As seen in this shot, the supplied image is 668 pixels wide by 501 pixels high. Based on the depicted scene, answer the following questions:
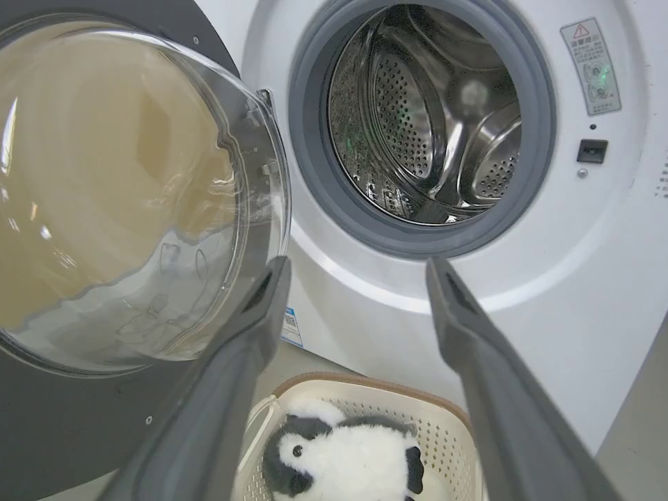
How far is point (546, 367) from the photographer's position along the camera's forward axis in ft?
1.373

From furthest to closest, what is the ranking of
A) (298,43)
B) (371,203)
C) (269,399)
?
(371,203)
(269,399)
(298,43)

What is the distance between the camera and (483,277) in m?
0.429

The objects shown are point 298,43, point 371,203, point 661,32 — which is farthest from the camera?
point 371,203

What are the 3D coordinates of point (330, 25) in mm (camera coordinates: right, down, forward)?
(-4, -262, 391)

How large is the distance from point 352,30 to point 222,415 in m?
0.451

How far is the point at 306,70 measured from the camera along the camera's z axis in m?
0.437

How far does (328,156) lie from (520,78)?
301 mm

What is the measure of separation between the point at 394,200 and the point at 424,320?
1.245 feet

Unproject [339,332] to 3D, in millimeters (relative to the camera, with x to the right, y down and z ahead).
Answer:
(10, 153, 639)

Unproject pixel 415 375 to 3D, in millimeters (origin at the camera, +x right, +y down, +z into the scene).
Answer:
(139, 211, 573)

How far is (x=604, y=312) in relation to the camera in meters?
0.346

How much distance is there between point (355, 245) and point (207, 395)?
47.3 cm

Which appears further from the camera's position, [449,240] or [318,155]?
[318,155]

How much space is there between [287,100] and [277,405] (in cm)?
44.1

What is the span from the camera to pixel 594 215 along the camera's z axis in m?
0.325

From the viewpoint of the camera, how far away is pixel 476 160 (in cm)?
72.4

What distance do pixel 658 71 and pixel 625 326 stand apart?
0.821 ft

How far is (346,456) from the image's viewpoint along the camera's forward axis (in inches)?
17.25

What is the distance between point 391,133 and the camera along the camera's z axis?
2.654 ft

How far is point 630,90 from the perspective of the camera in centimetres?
26.4

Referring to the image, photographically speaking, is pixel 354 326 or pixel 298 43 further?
pixel 354 326
